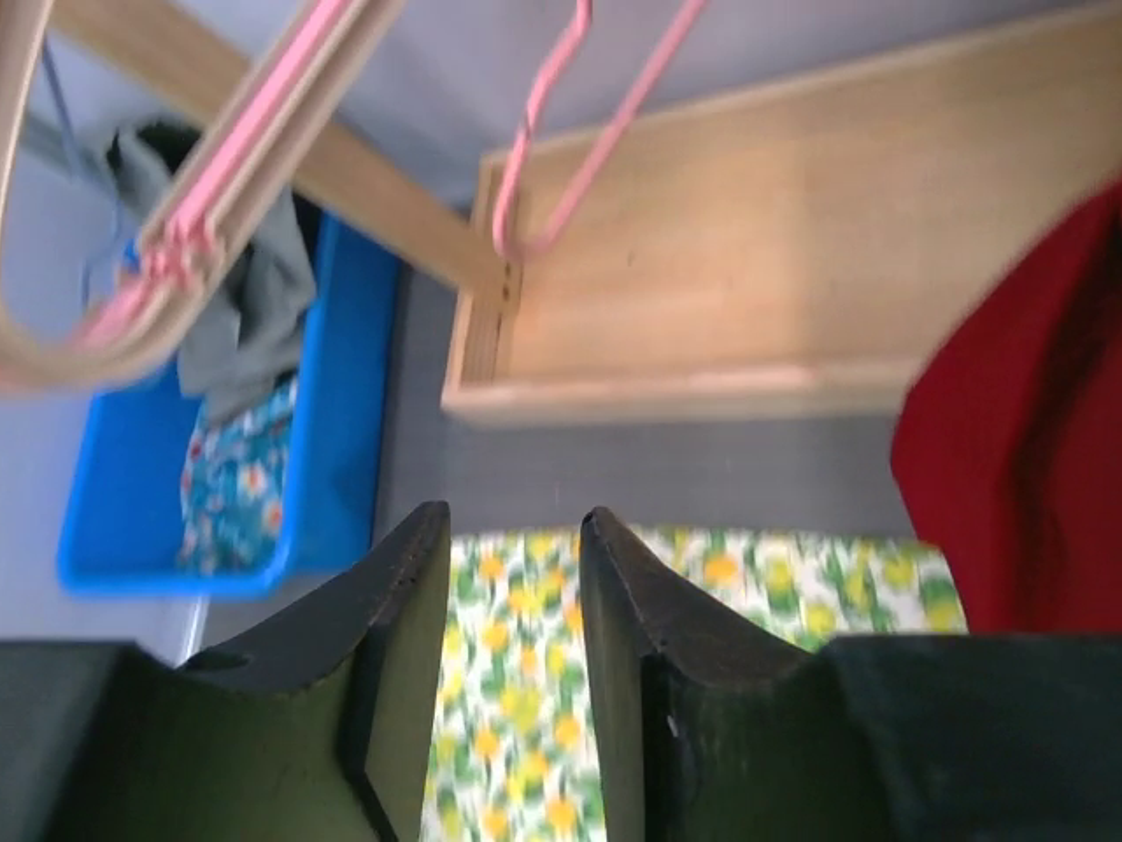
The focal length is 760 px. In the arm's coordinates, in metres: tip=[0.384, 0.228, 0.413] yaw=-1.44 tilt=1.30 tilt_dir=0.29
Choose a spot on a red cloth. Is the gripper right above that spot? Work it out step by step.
Red cloth: pixel (1084, 456)
Spot straight below the gripper: (837, 668)
Gap right in the picture ≈ 0.107 m
Gap up in the picture ≈ 0.020 m
Picture right, in the arm's axes = (cos(yaw), sin(yaw)) = (cos(-1.44), sin(-1.44)) = (0.130, -0.991)
Picture up, in the arm's axes = (-sin(yaw), cos(yaw)) = (0.991, 0.130)
Move = gap right · picture right + gap up · picture up = 0.107 · (0.130, -0.991) + 0.020 · (0.991, 0.130) = (0.034, -0.103) m
Target = tip + move = (0.384, 0.228) + (0.034, -0.103) = (0.418, 0.125) m
Distance to move = √(0.034² + (-0.103)²) = 0.108 m
Lined up (within 0.02 m)? 0.108 ≥ 0.02, so no
